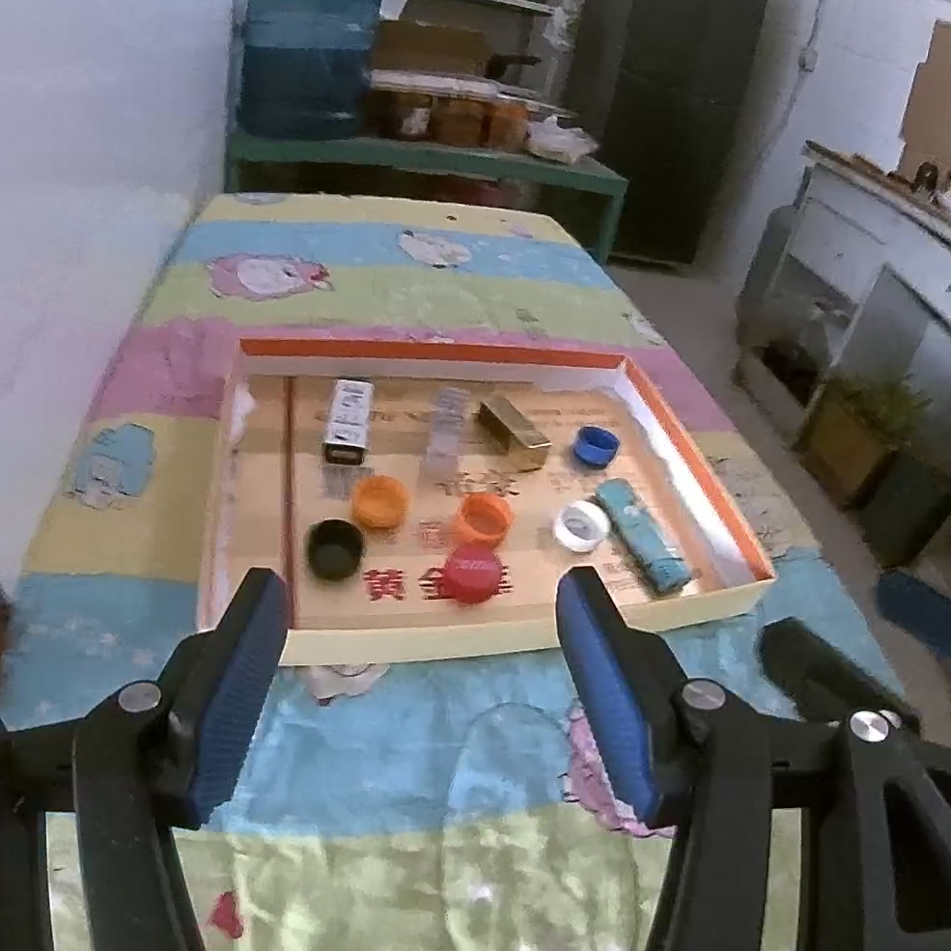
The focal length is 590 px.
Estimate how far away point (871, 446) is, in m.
1.096
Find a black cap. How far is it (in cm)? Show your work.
Location: (335, 547)
Endpoints: (335, 518), (335, 583)
Size in the image = 583 − 518 = 65 px
Real size ≈ 3.3 cm
Distance from the camera = focal length × real size ÷ size in the image = 590 × 3.3 ÷ 65 = 30.0 cm
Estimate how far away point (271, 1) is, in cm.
83.8
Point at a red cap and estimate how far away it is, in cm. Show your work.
Location: (472, 573)
Endpoints: (465, 605), (478, 544)
Size in the image = √((478 − 465)² + (605 − 544)²) = 62 px
Real size ≈ 3.2 cm
Distance from the camera = focal length × real size ÷ size in the image = 590 × 3.2 ÷ 62 = 30.5 cm
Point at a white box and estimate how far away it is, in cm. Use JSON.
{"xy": [348, 420], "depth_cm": 36.3}
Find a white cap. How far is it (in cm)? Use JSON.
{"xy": [583, 524], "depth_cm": 33.5}
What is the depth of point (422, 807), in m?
0.204
